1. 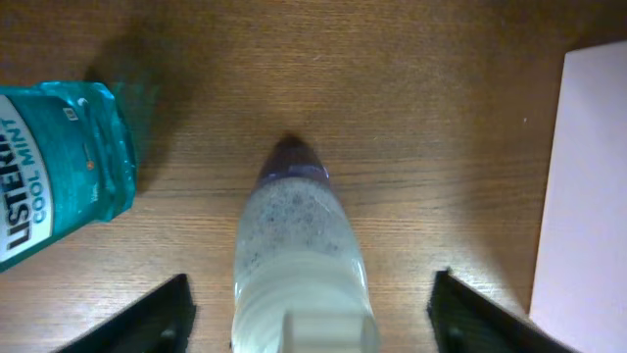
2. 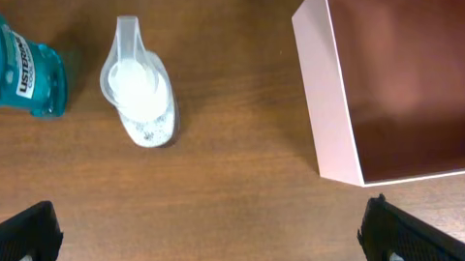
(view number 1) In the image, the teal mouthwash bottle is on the left.
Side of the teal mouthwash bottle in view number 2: left.
